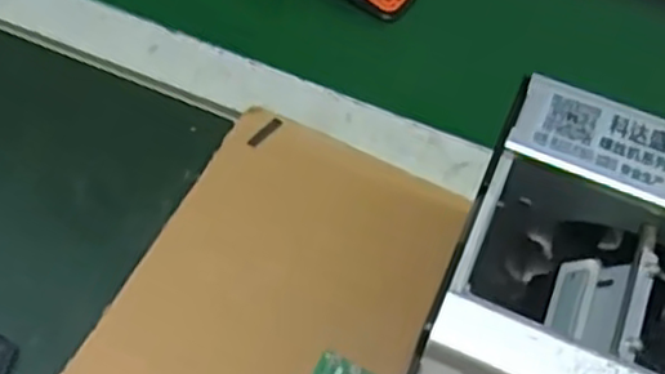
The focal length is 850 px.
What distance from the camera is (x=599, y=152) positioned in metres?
0.310

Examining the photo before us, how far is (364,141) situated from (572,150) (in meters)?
0.193

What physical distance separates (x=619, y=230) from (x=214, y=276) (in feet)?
0.658

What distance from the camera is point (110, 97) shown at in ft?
1.640

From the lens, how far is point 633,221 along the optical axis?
0.325 m

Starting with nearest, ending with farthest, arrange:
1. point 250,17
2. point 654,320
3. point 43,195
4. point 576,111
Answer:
point 576,111 < point 654,320 < point 43,195 < point 250,17

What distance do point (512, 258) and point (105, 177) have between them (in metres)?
0.229

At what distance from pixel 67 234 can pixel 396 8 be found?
0.254 m

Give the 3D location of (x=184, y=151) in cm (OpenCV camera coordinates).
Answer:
(-8.3, -2.0, 47.5)

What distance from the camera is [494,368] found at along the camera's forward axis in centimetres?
27.1

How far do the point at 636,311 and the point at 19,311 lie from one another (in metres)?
0.286

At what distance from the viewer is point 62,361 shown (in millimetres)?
403

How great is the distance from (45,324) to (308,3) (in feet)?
1.651

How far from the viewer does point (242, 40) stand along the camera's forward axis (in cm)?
83.9

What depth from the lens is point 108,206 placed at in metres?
0.458

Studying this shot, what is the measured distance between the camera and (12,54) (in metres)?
0.516

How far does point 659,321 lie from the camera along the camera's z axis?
36.1 centimetres

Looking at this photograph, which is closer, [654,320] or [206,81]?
[654,320]

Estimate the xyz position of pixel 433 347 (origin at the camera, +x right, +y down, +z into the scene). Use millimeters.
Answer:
(32, 51, 273)

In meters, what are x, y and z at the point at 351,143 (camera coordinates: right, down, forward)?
(0.011, -0.025, 0.487)

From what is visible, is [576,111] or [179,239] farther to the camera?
[179,239]

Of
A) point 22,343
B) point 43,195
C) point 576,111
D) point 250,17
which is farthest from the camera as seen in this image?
point 250,17
